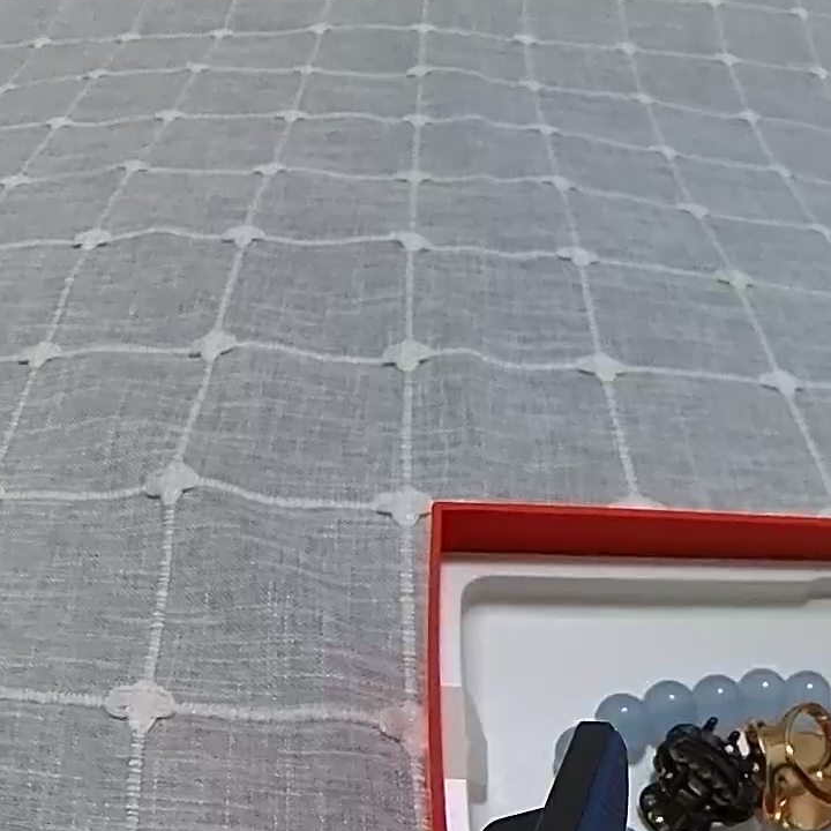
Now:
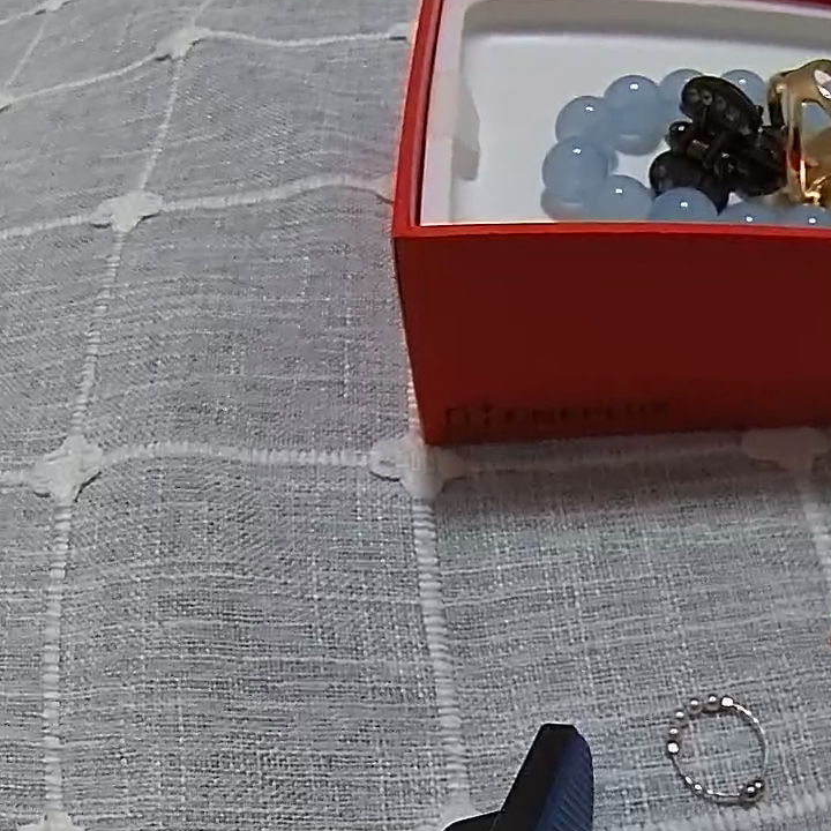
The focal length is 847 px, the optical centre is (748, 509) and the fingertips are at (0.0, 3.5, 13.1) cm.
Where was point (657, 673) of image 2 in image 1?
out of view
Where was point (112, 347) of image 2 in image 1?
out of view
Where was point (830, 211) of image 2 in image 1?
out of view
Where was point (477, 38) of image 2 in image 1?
[474, 612]
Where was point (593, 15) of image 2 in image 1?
[580, 589]
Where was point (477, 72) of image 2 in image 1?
[477, 662]
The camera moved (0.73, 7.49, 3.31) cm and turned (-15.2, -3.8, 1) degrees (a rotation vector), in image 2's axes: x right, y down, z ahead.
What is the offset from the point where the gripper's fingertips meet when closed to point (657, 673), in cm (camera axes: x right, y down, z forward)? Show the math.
Match in image 1: out of view, so can't triangulate
Depth by eye ≈ 13.9 cm
Right of the camera = (x - centre x) × depth / focal length = (657 - 748) × 13.9 / 847 = -1.5 cm
Down from the camera = (y - centre y) × depth / focal length = (673 - 509) × 13.9 / 847 = 2.7 cm
Offset = (right, down, depth) - fingertips = (-1.5, 2.7, 13.9) - (0.0, 3.5, 13.1) = (-1.5, -0.8, 0.8) cm
Between the fingers? maybe
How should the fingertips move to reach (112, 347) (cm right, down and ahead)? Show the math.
Match in image 1: out of view, so can't triangulate
Depth by eye ≈ 13.7 cm
Right of the camera ≈ -13.2 cm
Down from the camera ≈ -3.4 cm
Offset = (right, down, depth) - fingertips = (-13.2, -3.4, 13.7) - (0.0, 3.5, 13.1) = (-13.2, -6.9, 0.6) cm
Between the fingers? no
